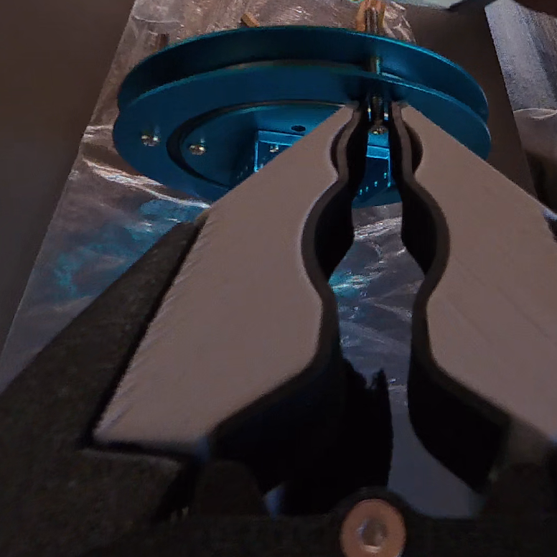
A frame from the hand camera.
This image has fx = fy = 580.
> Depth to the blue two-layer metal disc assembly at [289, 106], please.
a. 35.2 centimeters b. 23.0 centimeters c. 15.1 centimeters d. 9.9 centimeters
c
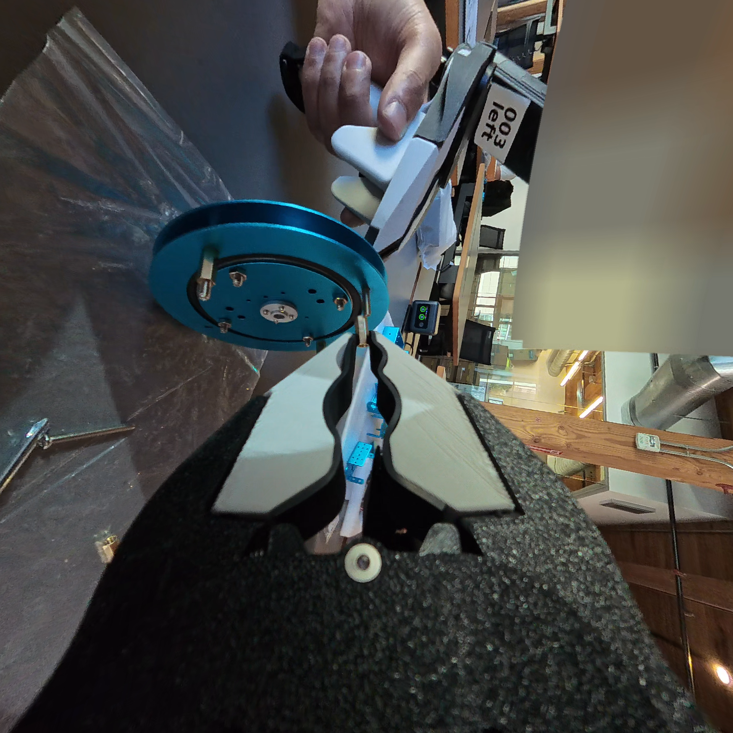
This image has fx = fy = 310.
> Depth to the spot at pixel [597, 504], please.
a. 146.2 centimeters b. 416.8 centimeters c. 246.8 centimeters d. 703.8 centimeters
b
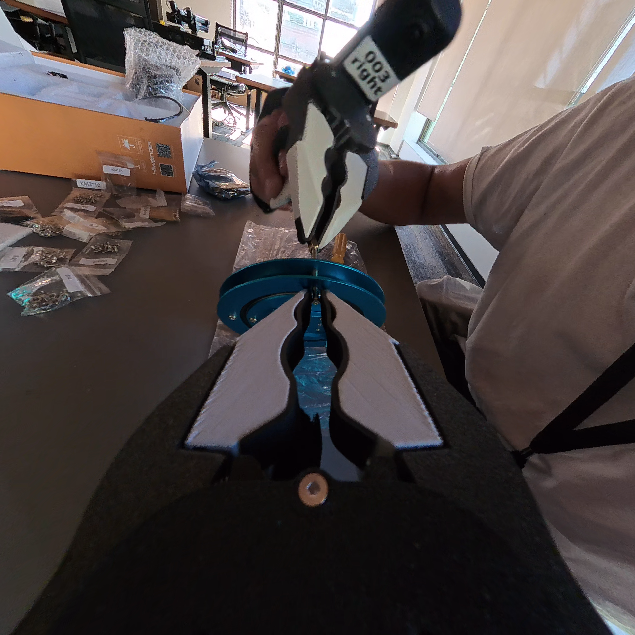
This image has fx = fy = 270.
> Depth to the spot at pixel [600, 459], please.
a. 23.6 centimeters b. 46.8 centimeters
a
